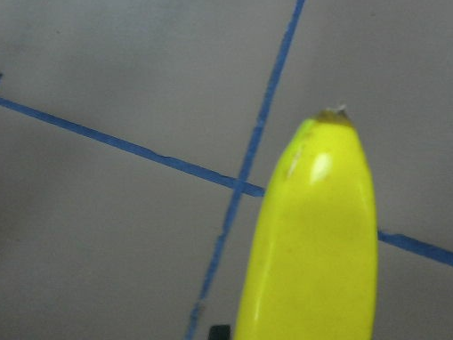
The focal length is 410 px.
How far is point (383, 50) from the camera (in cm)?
36.5
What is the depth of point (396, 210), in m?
0.32
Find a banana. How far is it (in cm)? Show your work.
Location: (310, 287)
Edge pixels: (257, 223), (375, 229)
Size in pixels = sqrt((375 - 257)^2 + (229 - 223)^2) = 118 px
Physical size: about 3.9 cm
Distance from the camera = focal length * physical size / size in pixels = 410 * 3.9 / 118 = 13.6 cm
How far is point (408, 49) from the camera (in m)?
0.36
